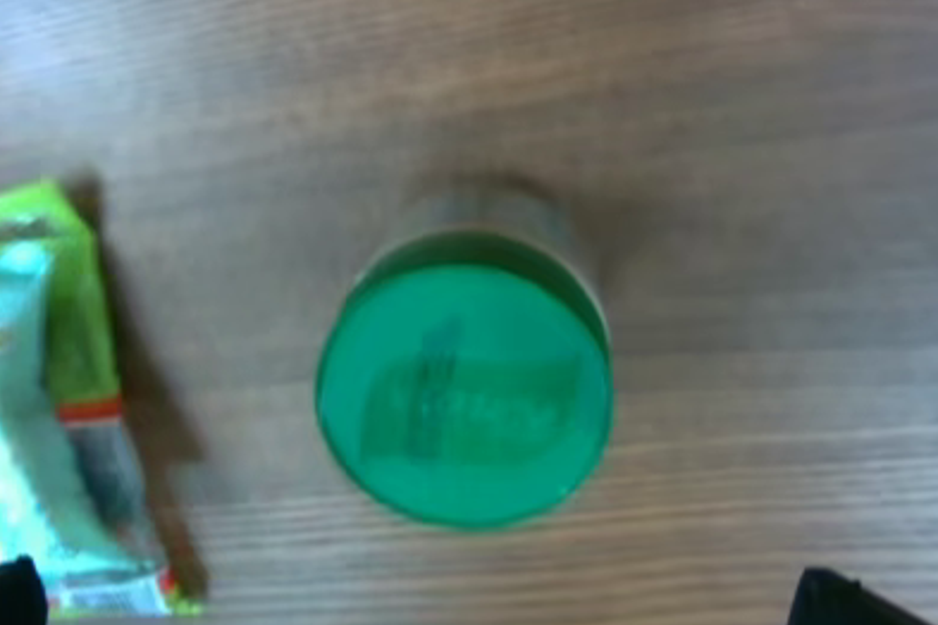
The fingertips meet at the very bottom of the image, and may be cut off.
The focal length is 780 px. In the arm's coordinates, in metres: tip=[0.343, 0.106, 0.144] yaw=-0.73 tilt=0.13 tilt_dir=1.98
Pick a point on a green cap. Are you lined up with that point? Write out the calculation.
Green cap: at (461, 378)
Spot straight below the gripper: (458, 363)
Gap right in the image ≈ 0.001 m
Gap up in the image ≈ -0.004 m
Image right, in the arm's axes = (cos(yaw), sin(yaw)) = (cos(-0.73), sin(-0.73)) = (0.745, -0.667)
Image up, in the arm's axes = (-sin(yaw), cos(yaw)) = (0.667, 0.745)
Move = gap right · image right + gap up · image up = 0.001 · (0.745, -0.667) + (-0.004) · (0.667, 0.745) = (-0.002, -0.004) m
Target = tip + move = (0.343, 0.106) + (-0.002, -0.004) = (0.341, 0.102) m
Distance to move = √((-0.002)² + (-0.004)²) = 0.004 m
Lined up (within 0.02 m)? 0.004 < 0.02, so yes
